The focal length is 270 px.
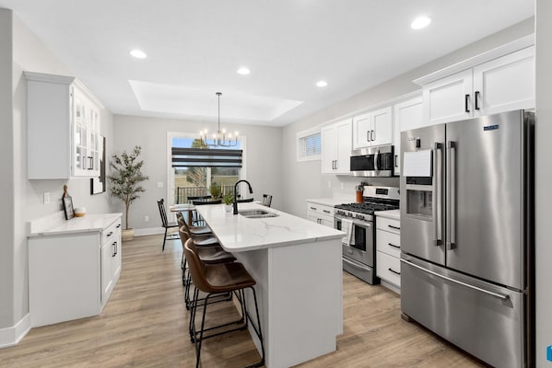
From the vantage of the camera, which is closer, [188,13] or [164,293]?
[188,13]

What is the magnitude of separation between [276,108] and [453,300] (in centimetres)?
537

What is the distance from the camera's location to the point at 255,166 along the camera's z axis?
7.28m

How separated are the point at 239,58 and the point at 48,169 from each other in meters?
2.29

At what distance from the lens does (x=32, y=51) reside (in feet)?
8.71

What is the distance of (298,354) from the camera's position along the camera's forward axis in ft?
6.32

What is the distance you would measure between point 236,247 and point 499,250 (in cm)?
174

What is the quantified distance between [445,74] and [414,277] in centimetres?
195

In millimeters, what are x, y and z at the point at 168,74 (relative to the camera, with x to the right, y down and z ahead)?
(-1488, -1510, 3757)

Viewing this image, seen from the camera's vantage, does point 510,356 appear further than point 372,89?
No

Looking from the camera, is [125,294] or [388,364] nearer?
[388,364]

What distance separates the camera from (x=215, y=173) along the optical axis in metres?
7.04

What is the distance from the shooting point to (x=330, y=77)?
386 cm

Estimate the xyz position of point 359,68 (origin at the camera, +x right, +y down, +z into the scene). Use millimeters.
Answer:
(1104, -1518, 3517)

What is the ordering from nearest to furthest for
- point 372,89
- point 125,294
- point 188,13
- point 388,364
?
point 388,364, point 188,13, point 125,294, point 372,89

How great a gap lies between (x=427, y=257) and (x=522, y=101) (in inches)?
57.0

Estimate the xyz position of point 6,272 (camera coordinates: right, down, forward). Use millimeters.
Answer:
(-2210, 731, 2241)

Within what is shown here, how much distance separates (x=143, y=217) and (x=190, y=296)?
374 cm

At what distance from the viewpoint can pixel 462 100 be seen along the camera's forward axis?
2.48 metres

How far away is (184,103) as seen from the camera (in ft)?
19.7

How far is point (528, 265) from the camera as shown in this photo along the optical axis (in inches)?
65.2

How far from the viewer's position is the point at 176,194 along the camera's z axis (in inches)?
264

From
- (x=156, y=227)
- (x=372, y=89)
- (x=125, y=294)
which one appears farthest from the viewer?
(x=156, y=227)
